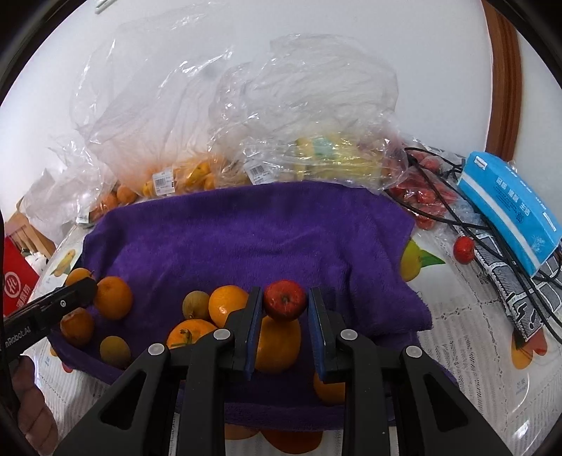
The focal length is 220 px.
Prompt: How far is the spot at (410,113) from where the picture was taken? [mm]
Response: 302 millimeters

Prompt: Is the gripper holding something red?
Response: Yes, a small round red object is held between its black fingers.

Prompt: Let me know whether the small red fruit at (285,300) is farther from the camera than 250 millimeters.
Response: no

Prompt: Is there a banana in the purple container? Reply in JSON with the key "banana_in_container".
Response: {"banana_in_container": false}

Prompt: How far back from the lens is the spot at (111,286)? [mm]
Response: 147 millimeters

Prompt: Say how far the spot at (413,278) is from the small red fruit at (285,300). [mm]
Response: 122 millimeters

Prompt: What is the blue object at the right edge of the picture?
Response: It is a blue packet or box with white markings.

